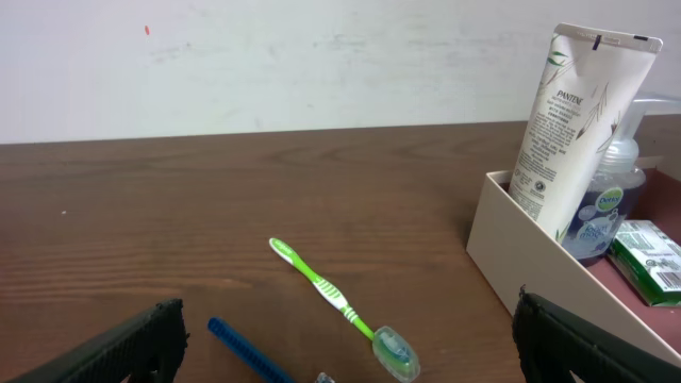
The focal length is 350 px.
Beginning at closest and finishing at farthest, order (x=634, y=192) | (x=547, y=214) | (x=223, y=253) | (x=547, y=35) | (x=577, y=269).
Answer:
1. (x=577, y=269)
2. (x=547, y=214)
3. (x=634, y=192)
4. (x=223, y=253)
5. (x=547, y=35)

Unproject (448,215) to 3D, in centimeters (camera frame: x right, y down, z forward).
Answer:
(12.3, 2.7, 40.4)

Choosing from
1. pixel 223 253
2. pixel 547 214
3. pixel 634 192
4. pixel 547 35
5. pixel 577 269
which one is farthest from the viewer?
pixel 547 35

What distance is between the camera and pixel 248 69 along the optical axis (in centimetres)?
53.8

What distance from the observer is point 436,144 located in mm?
565

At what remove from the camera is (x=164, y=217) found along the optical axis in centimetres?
39.8

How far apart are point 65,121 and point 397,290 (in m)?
0.584

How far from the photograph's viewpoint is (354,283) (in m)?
0.317

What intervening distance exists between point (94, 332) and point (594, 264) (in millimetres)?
448

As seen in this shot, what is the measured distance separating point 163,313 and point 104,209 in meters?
0.406

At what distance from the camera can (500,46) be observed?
0.565 metres

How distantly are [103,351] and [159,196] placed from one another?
413 millimetres

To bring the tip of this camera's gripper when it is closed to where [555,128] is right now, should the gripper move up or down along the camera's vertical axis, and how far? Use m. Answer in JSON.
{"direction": "up", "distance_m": 0.078}

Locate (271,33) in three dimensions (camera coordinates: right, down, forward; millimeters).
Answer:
(-106, -237, 513)

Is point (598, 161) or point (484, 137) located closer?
point (598, 161)

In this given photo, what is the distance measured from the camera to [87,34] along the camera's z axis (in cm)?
48.4

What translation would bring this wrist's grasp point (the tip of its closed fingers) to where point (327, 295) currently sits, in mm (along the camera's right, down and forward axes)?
(-12, 53, 197)

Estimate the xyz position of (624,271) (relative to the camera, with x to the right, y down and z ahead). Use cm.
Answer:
(25.7, 7.3, 31.3)

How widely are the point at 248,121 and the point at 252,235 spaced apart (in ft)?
0.909

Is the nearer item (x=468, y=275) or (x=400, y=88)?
(x=468, y=275)

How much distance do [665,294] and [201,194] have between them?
47.6 centimetres

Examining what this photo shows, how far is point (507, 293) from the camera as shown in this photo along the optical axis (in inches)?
11.33

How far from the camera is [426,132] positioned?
0.601m

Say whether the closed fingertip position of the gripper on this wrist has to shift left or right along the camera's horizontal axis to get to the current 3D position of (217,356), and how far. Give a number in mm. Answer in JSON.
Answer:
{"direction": "left", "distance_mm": 92}

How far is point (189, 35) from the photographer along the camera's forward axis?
1.643ft

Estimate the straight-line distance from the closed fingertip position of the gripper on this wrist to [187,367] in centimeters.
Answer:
21.1

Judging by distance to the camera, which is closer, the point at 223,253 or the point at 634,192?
the point at 634,192
